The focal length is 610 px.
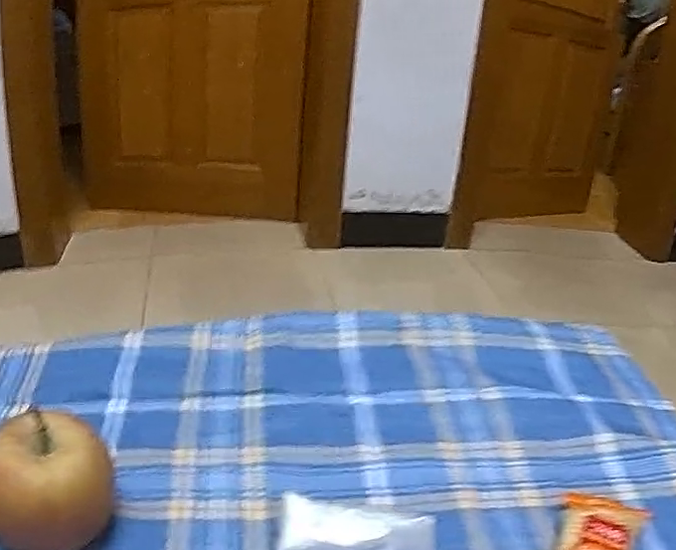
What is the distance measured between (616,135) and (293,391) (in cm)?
299.7

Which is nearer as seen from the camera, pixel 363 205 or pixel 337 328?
pixel 337 328

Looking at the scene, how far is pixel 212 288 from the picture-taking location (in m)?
1.666

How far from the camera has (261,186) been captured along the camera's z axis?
2.047 m

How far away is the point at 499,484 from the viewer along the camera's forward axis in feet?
1.031

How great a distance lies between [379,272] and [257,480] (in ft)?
5.015

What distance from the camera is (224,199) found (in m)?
2.078

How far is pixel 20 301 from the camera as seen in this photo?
1570 mm

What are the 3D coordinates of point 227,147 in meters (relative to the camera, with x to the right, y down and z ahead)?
(-0.363, -0.436, 2.000)

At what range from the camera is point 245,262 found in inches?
71.82

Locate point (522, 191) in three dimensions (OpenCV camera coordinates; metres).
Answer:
(0.715, -0.353, 2.339)

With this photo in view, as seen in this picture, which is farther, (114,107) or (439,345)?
(114,107)

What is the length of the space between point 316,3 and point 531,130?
38.28 inches

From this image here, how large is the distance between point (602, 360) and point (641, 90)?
2.461 meters

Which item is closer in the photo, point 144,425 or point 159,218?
point 144,425

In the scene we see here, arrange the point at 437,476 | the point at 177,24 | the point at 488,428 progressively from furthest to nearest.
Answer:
1. the point at 177,24
2. the point at 488,428
3. the point at 437,476

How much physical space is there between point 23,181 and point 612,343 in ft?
5.463

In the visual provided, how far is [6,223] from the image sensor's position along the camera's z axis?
1.661 meters

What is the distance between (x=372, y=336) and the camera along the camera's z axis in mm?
429

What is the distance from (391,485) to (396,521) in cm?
5.8

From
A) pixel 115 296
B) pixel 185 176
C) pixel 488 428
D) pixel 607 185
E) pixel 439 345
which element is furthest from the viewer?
pixel 607 185

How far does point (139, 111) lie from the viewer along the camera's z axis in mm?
1973

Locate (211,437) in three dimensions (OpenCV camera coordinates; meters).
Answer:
(-0.072, 0.090, 0.332)
